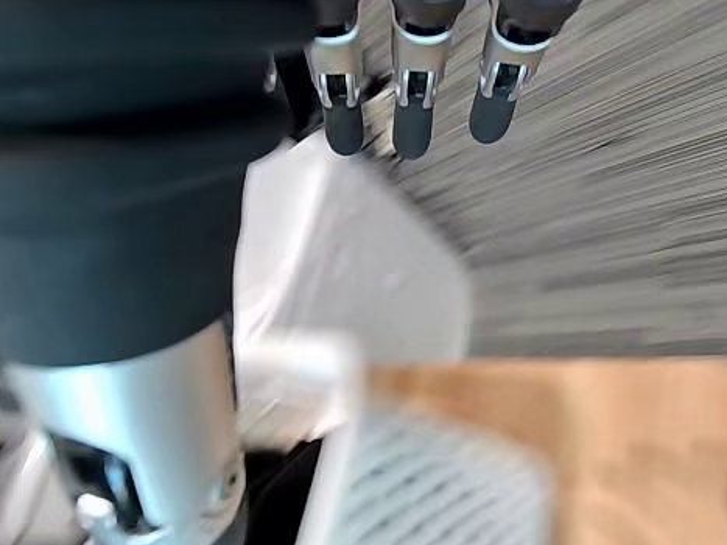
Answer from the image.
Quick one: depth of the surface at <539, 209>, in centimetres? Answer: 93.9 centimetres.
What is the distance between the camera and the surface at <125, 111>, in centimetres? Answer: 5.4 centimetres.
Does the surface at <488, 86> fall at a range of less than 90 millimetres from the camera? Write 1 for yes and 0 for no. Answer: 0
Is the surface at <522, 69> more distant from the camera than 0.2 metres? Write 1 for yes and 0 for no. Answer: 0
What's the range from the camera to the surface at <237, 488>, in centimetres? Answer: 11.4 centimetres.
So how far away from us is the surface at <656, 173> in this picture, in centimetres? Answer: 78.3 centimetres.
